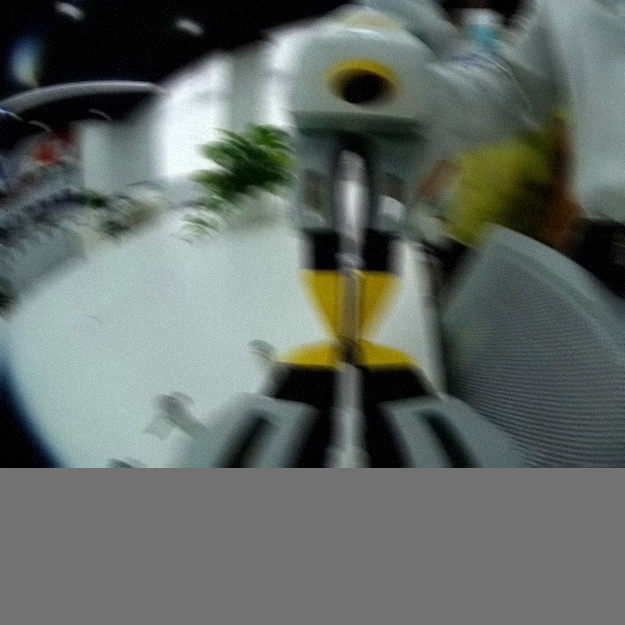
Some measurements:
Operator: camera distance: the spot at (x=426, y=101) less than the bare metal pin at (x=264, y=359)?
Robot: Yes.
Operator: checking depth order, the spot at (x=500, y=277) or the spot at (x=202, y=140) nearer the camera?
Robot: spot at (x=500, y=277)
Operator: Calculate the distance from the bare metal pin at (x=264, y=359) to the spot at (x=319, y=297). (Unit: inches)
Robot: 4.5
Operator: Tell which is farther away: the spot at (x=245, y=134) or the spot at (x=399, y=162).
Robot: spot at (x=245, y=134)
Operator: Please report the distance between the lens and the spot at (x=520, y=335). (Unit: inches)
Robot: 5.4
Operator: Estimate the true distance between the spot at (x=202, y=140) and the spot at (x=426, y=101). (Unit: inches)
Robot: 140.7
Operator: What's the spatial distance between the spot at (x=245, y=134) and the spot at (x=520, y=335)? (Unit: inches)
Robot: 116.6
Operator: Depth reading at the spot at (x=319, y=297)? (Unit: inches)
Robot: 4.7
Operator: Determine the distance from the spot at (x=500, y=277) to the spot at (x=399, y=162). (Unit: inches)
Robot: 7.6
